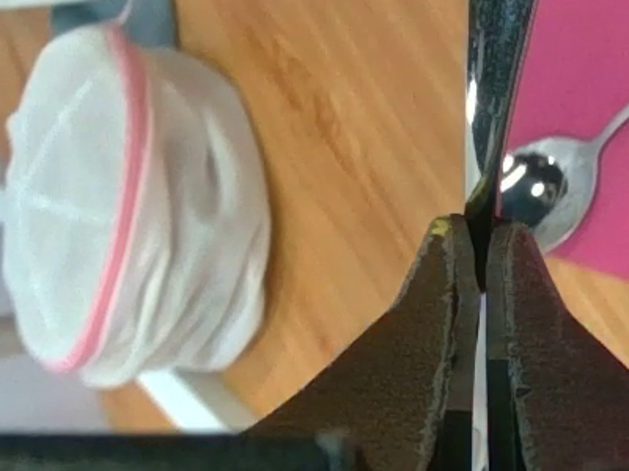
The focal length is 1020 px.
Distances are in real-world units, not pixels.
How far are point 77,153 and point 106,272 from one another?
0.055m

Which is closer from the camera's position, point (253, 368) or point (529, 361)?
point (529, 361)

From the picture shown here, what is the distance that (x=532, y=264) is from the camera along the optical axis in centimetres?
12.6

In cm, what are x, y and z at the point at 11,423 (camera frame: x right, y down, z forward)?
(-18.4, 11.5, 69.1)

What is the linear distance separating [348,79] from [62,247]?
0.148 metres

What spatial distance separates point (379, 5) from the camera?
0.402 metres

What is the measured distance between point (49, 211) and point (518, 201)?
23.4 centimetres

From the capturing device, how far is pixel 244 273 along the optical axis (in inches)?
18.90

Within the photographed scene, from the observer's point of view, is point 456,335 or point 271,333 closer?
point 456,335

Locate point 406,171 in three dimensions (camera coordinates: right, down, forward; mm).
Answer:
(37, -25, 407)

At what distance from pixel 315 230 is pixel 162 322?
0.253ft

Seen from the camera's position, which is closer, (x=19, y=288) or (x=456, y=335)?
(x=456, y=335)

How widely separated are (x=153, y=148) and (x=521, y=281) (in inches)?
13.61

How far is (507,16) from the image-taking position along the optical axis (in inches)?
4.75

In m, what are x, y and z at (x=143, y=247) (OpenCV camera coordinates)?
(-0.069, 0.004, 0.451)

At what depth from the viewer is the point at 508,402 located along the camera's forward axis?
8.6cm

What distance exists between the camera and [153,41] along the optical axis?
547mm

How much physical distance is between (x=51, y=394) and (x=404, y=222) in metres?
0.370

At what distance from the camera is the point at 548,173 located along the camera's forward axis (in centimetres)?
32.3

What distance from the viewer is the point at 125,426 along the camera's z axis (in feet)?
2.243

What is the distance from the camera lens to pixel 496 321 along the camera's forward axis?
0.352ft
